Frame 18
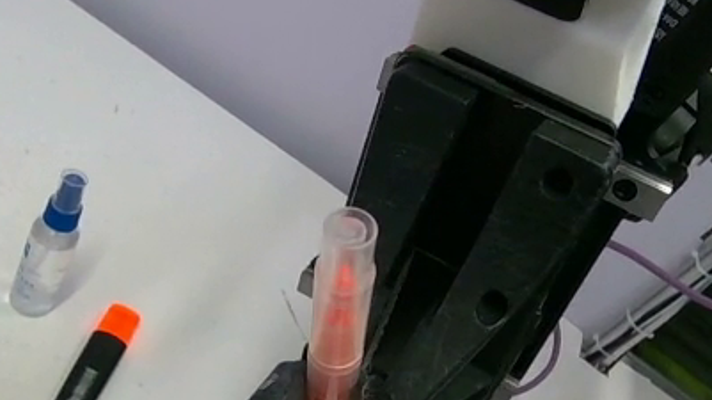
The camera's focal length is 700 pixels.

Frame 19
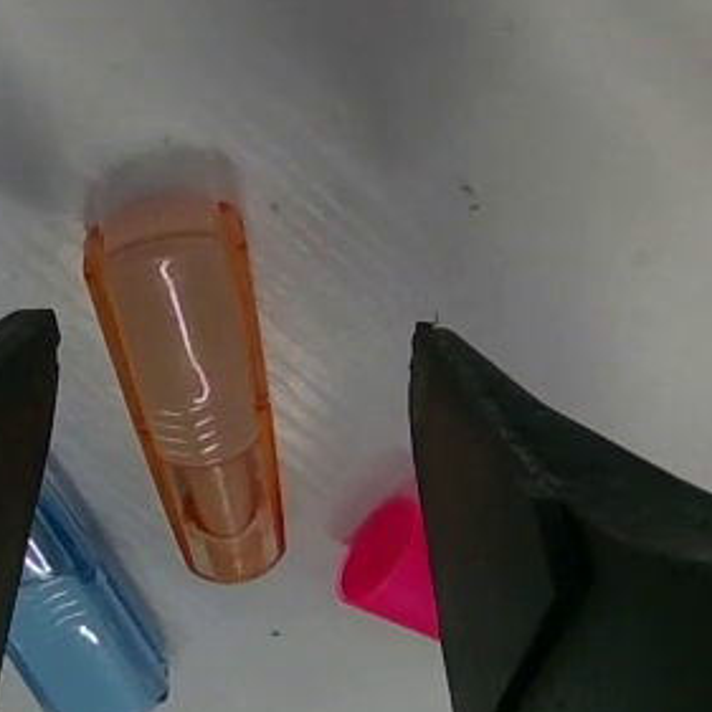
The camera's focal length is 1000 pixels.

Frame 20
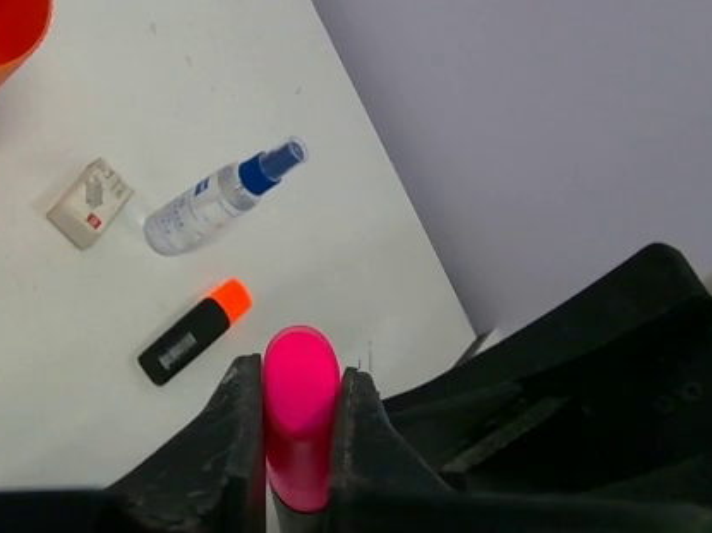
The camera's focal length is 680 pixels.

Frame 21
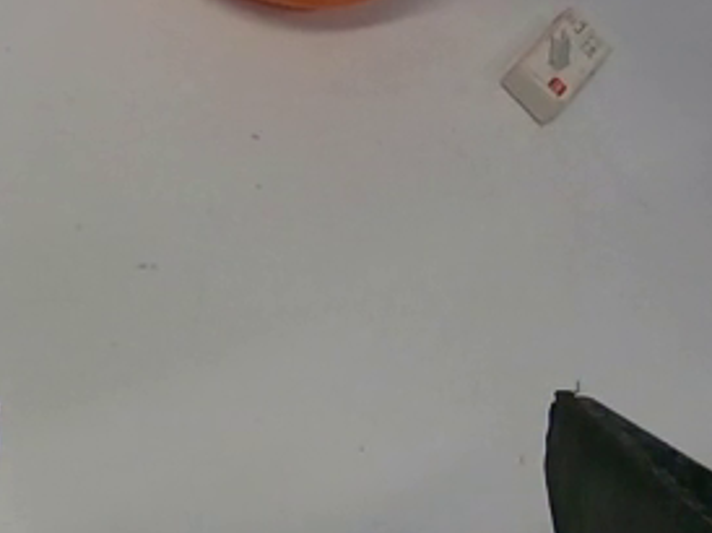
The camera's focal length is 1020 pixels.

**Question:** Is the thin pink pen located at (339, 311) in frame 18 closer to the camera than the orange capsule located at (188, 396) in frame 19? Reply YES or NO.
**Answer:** YES

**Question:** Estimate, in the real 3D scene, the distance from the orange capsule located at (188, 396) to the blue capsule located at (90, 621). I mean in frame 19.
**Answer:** 6.0 cm

